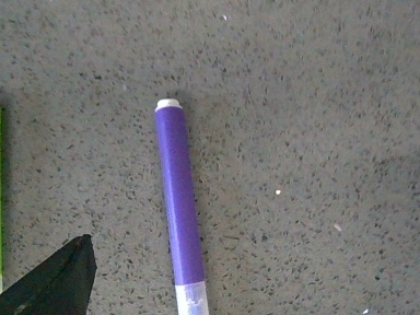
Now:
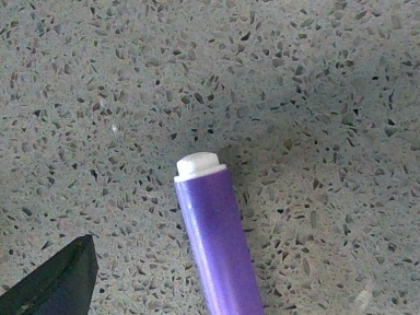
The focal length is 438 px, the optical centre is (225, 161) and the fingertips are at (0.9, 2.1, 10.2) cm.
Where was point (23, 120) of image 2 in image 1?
[72, 76]
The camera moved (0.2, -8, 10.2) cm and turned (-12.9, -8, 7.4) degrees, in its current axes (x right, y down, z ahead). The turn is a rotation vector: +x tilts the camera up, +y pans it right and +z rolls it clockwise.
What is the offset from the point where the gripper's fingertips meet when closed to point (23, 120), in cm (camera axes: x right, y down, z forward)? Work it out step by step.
In image 1: (72, 76)
Lens distortion: small
Corrected for the turn = (72, 76) rotated by (12.9, 8, -7.4) degrees = (114, -9)
Disparity in y = -9 - 120 = -129 px
Pixels from centre = -9 - 161 = -170 px
Depth = (focal length × move down - pixels from centre × move ahead) / disparity = (438 × (-8) - (-170) × 10.2) / (-129) = (-3504 - (-1734)) / (-129) = -1770 / (-129) = 13.7 cm
Right of the camera = (x - centre x) × depth / focal length = (23 - 225) × 13.7 / 438 = -6.3 cm
Down from the camera = (y - centre y) × depth / focal length = (120 - 161) × 13.7 / 438 = -1.3 cm
From the fingertips = (right, down, depth) - fingertips = (-6.3, -1.3, 13.7) - (0.9, 2.1, 10.2) = (-7.2, -3.4, 3.5) cm
Between the fingers? no
